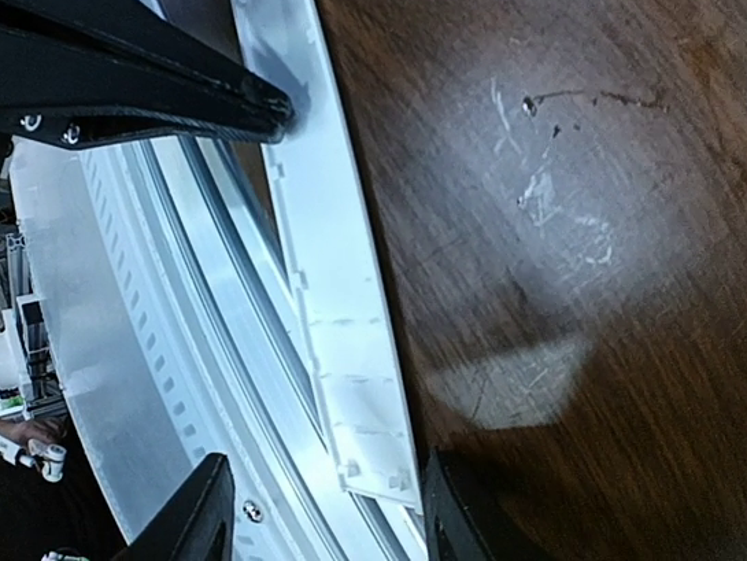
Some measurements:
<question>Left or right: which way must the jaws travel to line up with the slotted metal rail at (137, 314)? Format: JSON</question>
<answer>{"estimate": "left"}</answer>
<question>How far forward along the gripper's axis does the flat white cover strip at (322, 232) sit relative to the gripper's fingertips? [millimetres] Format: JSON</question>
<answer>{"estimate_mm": 35}</answer>
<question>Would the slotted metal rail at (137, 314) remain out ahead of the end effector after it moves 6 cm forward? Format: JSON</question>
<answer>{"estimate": true}</answer>
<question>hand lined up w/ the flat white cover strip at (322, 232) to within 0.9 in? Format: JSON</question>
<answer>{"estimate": false}</answer>
